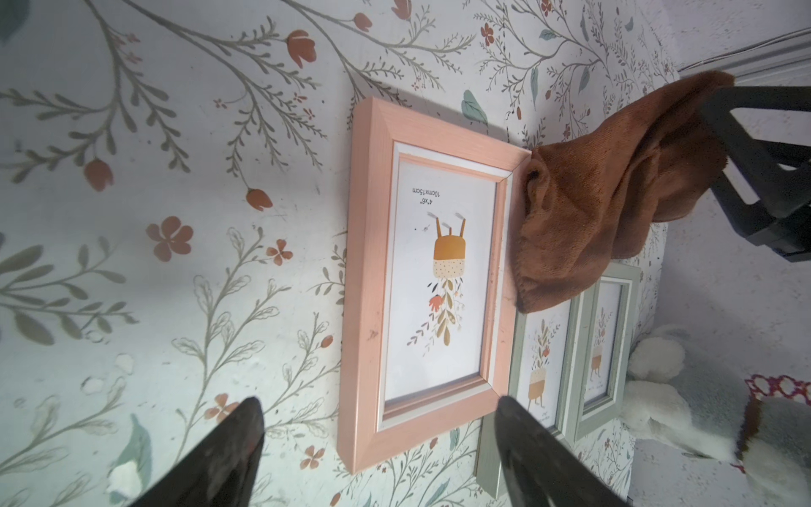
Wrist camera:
How do I reposition the tool tip sideways and up or down so it's aimed at the brown cloth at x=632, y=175?
Right 7.8 in, then up 1.4 in.

How far forward until the jaws are level with the brown cloth?
About 6.6 in.

